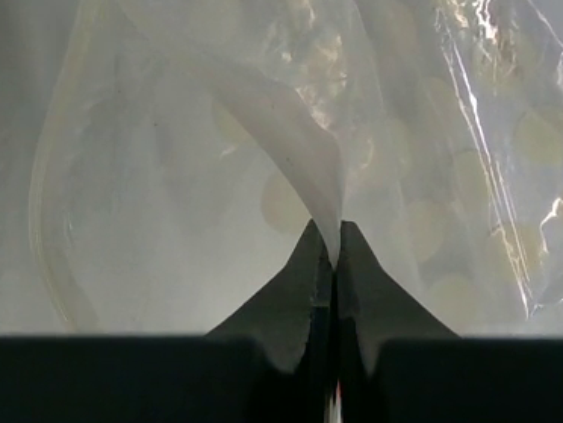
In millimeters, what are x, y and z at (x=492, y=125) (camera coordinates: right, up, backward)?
(101, 41, -273)

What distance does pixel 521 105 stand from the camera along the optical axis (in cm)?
26.9

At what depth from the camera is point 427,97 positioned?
0.28 m

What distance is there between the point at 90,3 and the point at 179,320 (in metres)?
0.17

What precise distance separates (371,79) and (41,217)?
0.19m

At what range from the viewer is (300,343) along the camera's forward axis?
0.256 ft

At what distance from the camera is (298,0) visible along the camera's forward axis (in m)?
0.28

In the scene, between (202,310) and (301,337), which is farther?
(202,310)

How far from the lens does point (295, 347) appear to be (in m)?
0.07

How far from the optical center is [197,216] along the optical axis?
1.045 feet

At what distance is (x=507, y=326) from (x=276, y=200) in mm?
132

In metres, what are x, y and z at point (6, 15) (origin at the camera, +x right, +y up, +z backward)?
(-0.146, 0.104, -0.321)

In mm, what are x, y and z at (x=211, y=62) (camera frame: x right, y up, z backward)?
(-35, 74, -295)

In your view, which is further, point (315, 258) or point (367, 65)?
point (367, 65)

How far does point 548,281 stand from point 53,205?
0.854 ft

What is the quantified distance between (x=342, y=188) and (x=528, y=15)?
121 mm

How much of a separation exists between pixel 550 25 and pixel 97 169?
0.24 m

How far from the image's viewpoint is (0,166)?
0.34 m

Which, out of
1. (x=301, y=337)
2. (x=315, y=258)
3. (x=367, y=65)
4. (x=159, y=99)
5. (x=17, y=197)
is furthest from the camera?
(x=17, y=197)

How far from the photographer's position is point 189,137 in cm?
31.1

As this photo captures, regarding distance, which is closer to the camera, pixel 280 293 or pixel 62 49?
pixel 280 293

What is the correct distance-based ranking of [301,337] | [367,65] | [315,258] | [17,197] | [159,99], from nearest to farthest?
1. [301,337]
2. [315,258]
3. [367,65]
4. [159,99]
5. [17,197]

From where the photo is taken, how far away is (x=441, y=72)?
0.27 meters
